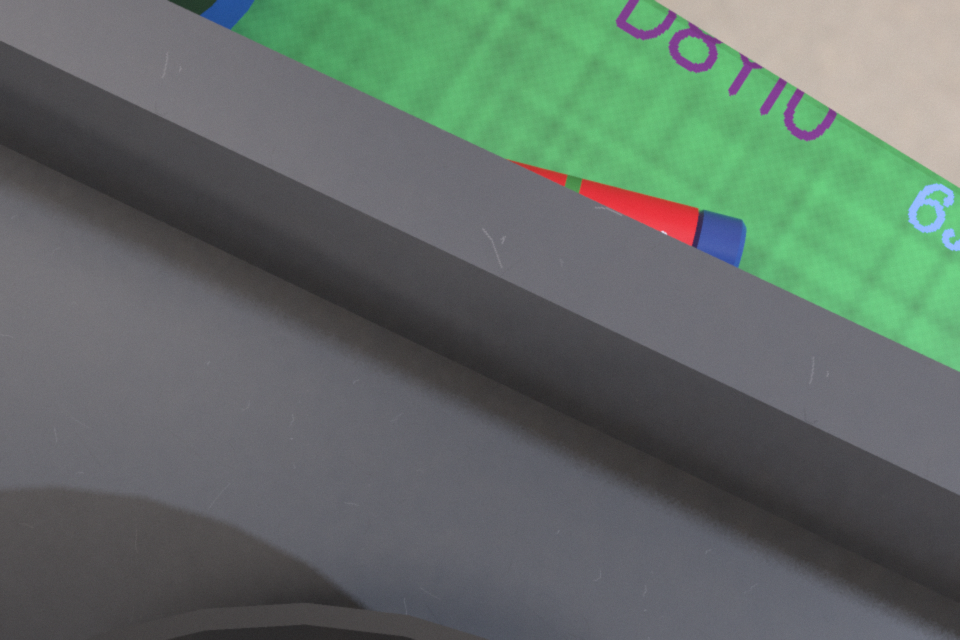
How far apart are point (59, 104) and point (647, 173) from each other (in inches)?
4.93

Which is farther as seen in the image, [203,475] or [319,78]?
[203,475]

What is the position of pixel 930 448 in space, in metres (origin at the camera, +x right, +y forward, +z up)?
(0.043, 0.132, -0.012)

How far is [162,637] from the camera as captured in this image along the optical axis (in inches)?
7.62

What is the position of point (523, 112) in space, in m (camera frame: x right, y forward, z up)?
(0.008, 0.260, 0.039)

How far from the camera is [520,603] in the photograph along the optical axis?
24.5 cm

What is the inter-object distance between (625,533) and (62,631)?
10.2 centimetres

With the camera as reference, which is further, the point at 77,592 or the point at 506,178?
the point at 77,592

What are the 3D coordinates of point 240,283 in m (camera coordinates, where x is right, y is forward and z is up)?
(-0.044, 0.253, 0.007)

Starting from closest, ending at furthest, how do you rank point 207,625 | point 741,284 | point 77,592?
point 741,284
point 207,625
point 77,592

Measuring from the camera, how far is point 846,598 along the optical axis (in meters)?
0.245

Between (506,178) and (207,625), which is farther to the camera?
(207,625)

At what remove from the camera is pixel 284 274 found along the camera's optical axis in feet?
0.791

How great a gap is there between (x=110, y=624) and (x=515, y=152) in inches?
4.45

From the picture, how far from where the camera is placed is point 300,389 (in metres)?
0.250

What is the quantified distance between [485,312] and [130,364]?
4.24 inches

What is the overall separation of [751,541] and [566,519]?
0.033 metres

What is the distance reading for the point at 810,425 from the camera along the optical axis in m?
0.133

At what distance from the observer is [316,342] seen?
25.1cm

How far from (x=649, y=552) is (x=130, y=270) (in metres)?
0.108

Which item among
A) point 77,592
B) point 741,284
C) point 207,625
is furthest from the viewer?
point 77,592

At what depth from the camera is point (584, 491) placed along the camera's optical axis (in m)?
0.248

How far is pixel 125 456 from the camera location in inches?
9.79
